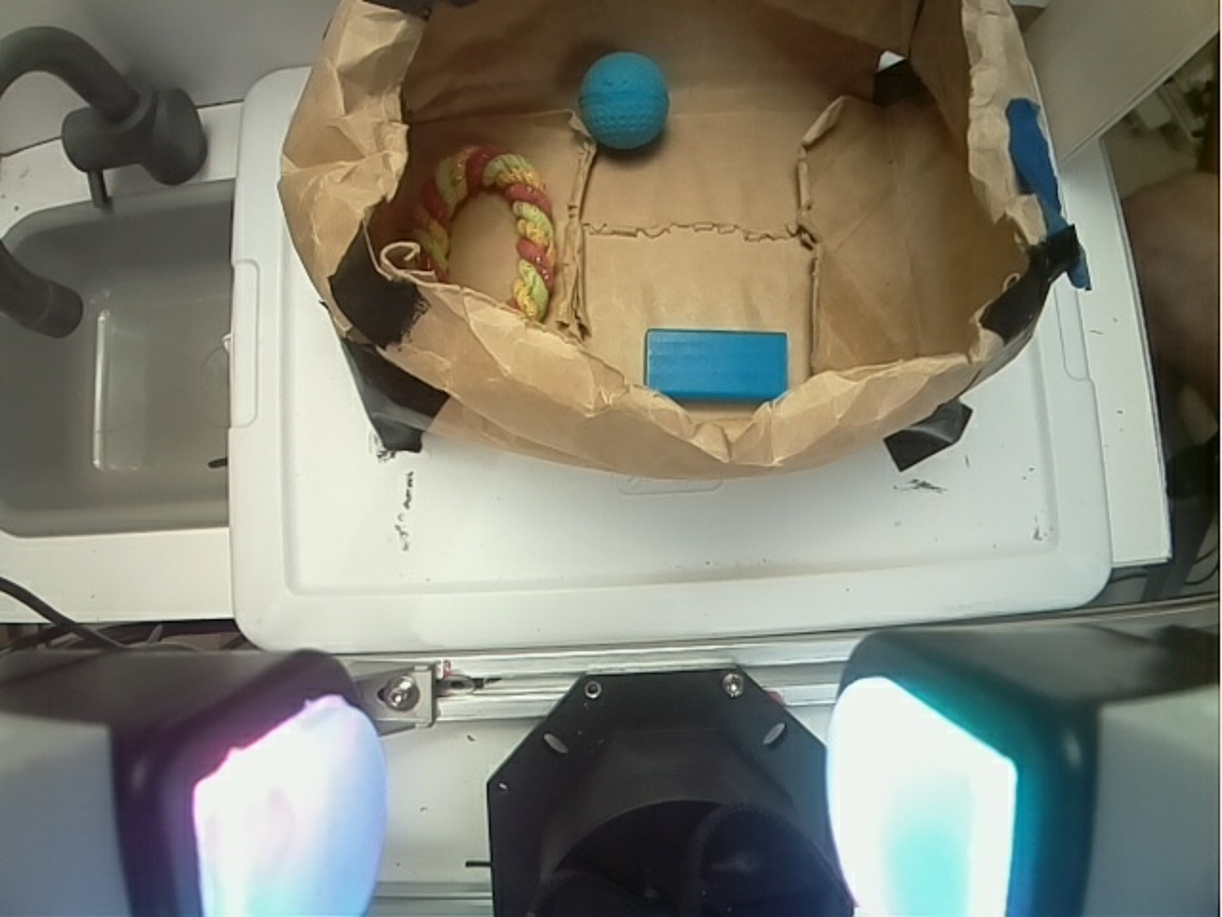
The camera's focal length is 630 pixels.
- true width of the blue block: 3.2 centimetres
